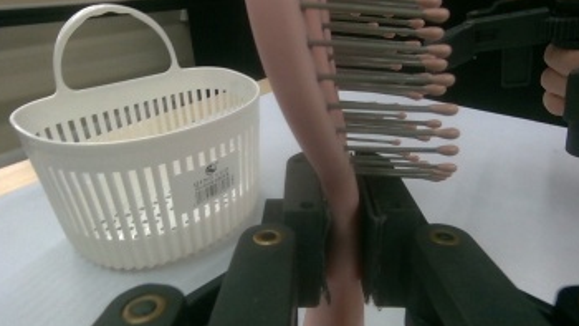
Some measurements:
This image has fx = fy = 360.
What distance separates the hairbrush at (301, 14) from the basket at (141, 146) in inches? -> 6.2
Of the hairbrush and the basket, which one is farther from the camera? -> basket
